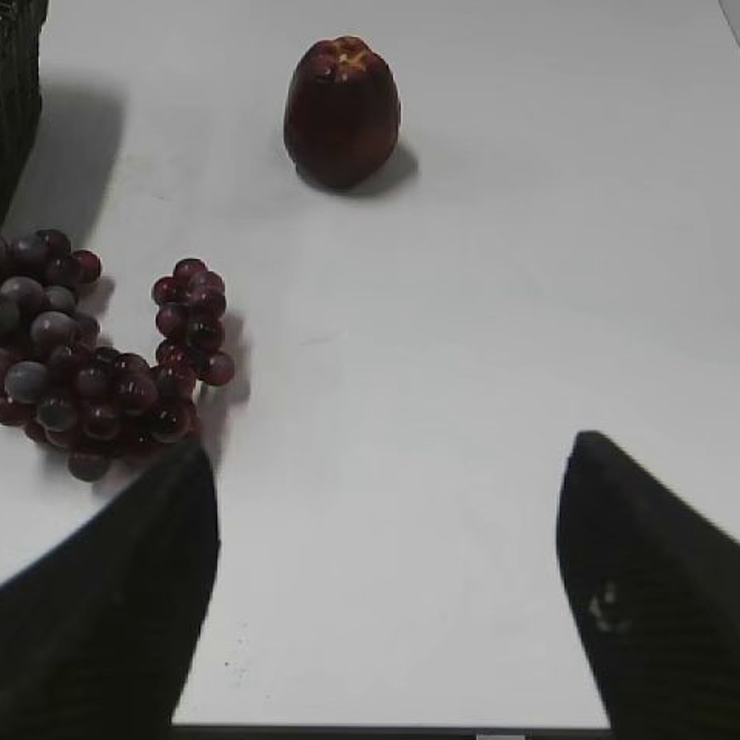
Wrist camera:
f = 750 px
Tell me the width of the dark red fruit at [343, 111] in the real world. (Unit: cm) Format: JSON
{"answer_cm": 7.4}
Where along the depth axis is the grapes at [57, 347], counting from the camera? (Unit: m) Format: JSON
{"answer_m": 0.365}
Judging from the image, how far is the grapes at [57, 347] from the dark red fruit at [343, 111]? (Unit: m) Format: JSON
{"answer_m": 0.221}
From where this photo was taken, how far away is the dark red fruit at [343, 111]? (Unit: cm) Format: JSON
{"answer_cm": 47.0}
